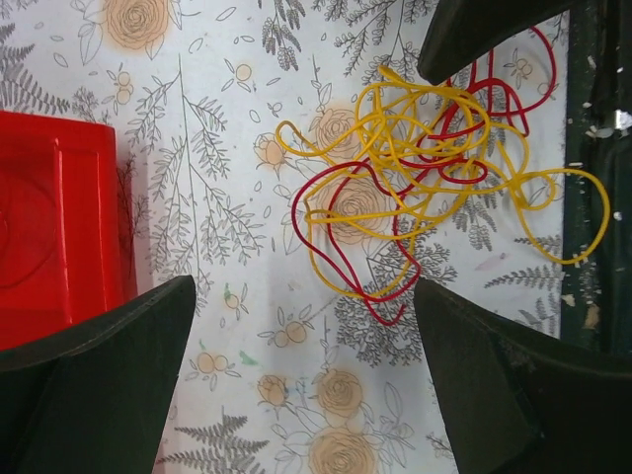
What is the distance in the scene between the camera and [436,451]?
8.43 inches

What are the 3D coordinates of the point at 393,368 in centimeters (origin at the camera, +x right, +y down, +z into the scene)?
(4.8, 7.1, 21.5)

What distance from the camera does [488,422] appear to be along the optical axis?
8.9 centimetres

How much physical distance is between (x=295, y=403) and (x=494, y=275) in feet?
0.436

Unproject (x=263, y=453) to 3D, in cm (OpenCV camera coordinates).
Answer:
(-2.7, 12.9, 23.3)

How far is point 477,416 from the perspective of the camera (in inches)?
3.71

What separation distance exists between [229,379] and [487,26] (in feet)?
0.708

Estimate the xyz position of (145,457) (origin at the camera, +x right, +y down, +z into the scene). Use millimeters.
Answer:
(-45, 60, 106)

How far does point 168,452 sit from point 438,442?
6.55 inches

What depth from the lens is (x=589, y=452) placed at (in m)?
0.061

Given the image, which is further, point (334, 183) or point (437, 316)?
point (334, 183)

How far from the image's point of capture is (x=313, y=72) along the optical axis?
0.693 ft

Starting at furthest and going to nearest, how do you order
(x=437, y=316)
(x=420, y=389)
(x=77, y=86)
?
(x=77, y=86), (x=420, y=389), (x=437, y=316)

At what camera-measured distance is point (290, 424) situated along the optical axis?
0.228m

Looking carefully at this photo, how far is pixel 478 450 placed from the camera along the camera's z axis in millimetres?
94

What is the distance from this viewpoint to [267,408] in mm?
230

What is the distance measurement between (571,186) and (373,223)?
0.336 feet

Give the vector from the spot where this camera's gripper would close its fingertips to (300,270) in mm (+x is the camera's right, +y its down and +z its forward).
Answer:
(-3, -1, 71)

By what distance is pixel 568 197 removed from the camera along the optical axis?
19.7 cm

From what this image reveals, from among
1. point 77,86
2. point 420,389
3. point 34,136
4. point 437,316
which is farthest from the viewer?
point 77,86

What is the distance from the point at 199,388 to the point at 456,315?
0.183m

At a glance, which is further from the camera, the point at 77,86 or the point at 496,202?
the point at 77,86

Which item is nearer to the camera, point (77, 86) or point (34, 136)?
point (34, 136)

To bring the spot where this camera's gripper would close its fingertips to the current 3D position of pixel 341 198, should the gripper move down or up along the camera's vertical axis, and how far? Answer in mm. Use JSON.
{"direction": "up", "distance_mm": 41}

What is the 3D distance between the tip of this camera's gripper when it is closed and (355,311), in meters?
0.076

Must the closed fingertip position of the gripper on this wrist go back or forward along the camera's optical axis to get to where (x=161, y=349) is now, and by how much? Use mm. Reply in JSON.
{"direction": "back", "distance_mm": 34}

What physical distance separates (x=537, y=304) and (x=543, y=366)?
15.2 centimetres
